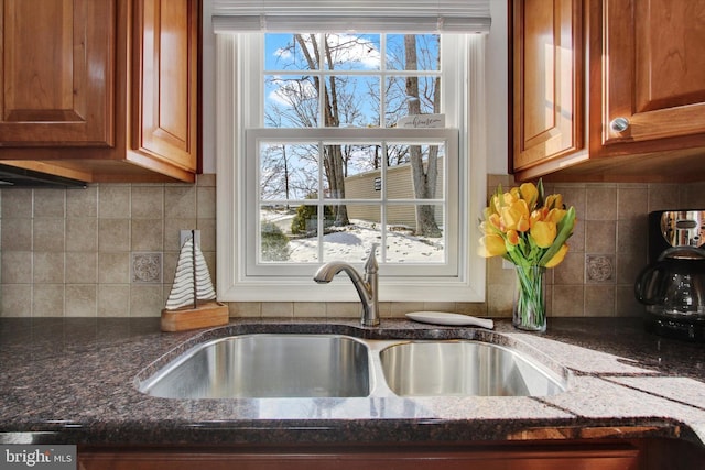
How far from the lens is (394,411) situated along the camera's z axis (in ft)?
2.21

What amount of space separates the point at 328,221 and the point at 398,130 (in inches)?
17.4

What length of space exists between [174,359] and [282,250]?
566 millimetres

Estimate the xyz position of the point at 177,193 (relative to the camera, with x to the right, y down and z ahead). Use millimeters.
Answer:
(-634, -152, 1373)

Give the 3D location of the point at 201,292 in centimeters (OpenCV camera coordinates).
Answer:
(-51, 19, 128)

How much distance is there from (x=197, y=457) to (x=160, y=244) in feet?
2.91

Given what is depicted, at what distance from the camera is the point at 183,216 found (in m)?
1.38

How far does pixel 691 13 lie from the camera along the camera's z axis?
896 mm

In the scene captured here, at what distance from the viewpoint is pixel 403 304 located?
1386 mm

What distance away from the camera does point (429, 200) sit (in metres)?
1.46

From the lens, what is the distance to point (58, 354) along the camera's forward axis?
3.18 ft

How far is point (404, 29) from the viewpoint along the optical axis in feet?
4.41

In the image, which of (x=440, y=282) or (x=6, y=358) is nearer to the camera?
(x=6, y=358)

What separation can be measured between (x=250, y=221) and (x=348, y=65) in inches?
28.7

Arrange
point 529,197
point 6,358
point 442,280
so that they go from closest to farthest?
point 6,358
point 529,197
point 442,280

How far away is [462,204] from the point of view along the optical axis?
1.42 meters

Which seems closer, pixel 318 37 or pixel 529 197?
pixel 529 197

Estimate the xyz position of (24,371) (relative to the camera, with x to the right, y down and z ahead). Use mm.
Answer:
(-738, 308, 852)

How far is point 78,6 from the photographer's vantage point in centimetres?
93

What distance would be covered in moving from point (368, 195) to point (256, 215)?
44 centimetres

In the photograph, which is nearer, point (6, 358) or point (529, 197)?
point (6, 358)

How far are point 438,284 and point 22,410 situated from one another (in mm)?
1163

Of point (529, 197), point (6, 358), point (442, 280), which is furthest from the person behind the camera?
point (442, 280)
